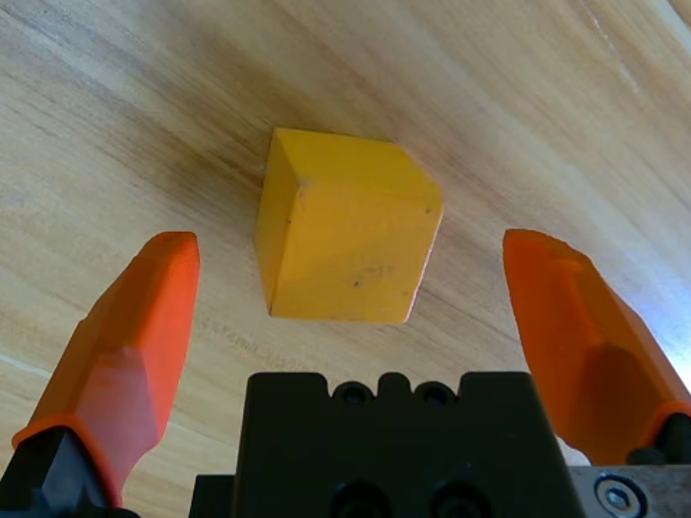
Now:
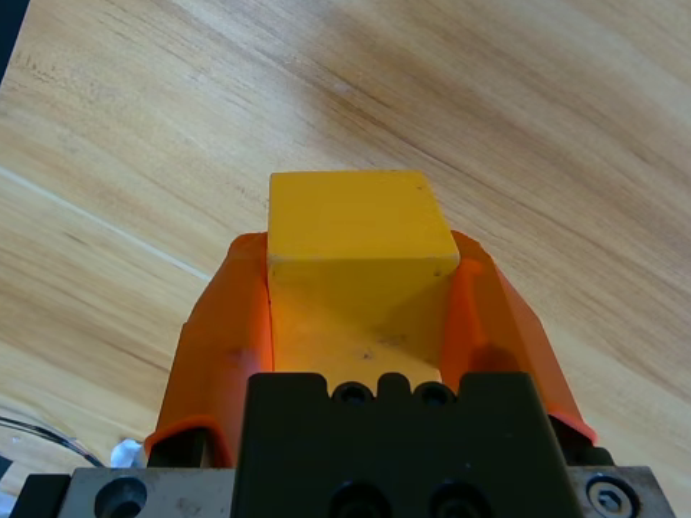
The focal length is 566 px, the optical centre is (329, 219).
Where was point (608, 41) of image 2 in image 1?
[566, 171]
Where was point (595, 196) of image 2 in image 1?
hidden
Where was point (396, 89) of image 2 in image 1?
hidden
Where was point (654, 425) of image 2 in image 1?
hidden
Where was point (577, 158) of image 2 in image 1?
hidden
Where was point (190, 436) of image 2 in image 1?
on the gripper
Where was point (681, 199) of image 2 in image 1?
hidden
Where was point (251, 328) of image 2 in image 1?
on the gripper
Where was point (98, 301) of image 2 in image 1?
out of view
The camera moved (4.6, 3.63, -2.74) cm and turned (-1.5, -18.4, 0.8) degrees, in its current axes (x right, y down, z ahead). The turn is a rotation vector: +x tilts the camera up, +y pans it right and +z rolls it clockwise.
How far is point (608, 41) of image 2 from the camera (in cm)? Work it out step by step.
In image 1: (566, 171)
Lens distortion: small
With the camera's turn undone = (566, 171) rotated by (1.5, 18.4, -0.8) degrees = (823, 138)
Shift in x = 823 - 608 = 215 px
Pixels from centre = 823 - 329 = 494 px
Depth = (focal length * move right - pixels from centre * move ahead) / shift = (566 * 4.6 - 494 * (-2.74)) / 215 = (2603.6 - (-1353.56)) / 215 = 3957.16 / 215 = 18.4 cm
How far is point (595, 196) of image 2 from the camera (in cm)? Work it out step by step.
In image 1: hidden, so can't triangulate
Depth: about 21.3 cm
